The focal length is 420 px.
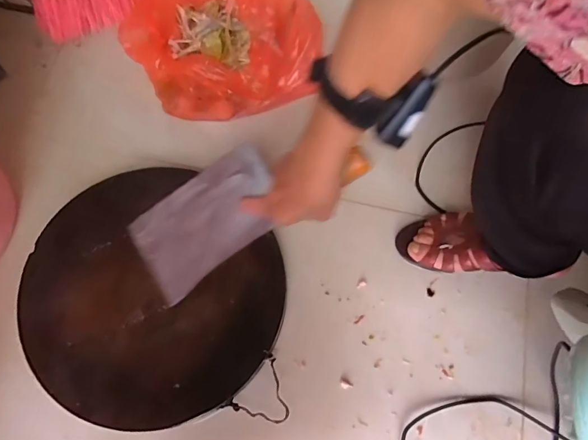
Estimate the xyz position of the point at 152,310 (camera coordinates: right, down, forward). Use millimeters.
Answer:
(-178, 115, 530)

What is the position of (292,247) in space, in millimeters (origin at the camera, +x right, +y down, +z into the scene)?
(-2, 39, 591)

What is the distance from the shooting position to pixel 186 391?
19.91 inches

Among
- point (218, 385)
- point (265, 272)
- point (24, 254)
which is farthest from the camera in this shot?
point (24, 254)

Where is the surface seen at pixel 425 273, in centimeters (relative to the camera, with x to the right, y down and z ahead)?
(18.8, 7.8, 60.0)

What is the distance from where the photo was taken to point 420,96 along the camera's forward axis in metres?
0.37

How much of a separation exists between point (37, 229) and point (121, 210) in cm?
16.7

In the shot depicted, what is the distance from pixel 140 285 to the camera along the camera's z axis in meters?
0.54

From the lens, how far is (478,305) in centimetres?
58.6

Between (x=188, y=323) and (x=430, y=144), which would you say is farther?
(x=430, y=144)

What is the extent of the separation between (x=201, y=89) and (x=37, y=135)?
11.19 inches

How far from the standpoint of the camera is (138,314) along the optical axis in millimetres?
530

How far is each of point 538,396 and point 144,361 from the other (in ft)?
1.67

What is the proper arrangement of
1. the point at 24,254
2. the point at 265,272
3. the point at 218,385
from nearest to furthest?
the point at 218,385 < the point at 265,272 < the point at 24,254

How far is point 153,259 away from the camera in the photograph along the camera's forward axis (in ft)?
1.80

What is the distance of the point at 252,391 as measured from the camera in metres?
0.52

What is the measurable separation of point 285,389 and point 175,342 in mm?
152

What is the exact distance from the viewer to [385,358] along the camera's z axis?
56.1cm

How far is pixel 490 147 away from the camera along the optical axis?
1.035 ft

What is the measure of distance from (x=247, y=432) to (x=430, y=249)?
0.34m

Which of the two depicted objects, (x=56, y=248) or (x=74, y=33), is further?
(x=74, y=33)

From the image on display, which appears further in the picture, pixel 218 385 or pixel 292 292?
pixel 292 292

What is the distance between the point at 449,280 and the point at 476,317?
6.2cm
